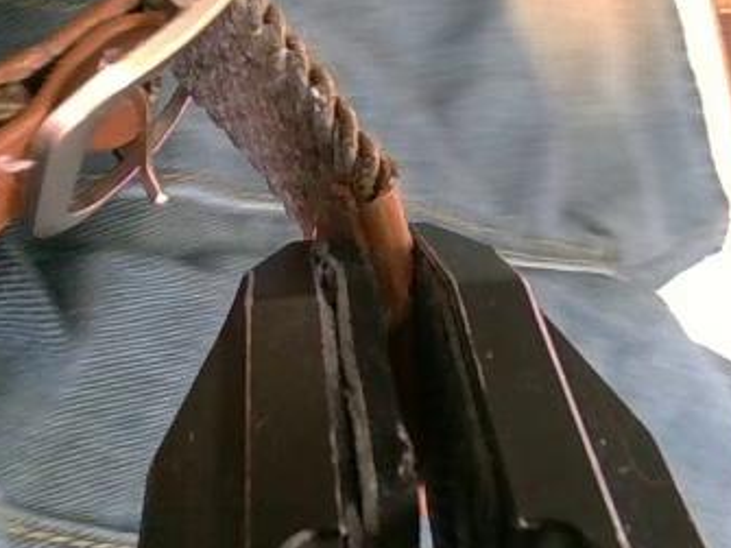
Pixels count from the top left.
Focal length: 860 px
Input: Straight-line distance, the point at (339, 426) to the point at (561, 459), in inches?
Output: Straight line: 0.6 inches.
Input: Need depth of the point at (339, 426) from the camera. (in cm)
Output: I'd say 6.6 centimeters.
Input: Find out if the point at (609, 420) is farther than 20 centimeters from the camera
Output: no
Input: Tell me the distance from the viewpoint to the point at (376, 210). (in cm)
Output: Approximately 8.4 centimeters.
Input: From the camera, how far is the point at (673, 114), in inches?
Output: Around 15.2 inches.
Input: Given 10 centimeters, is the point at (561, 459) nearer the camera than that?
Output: yes
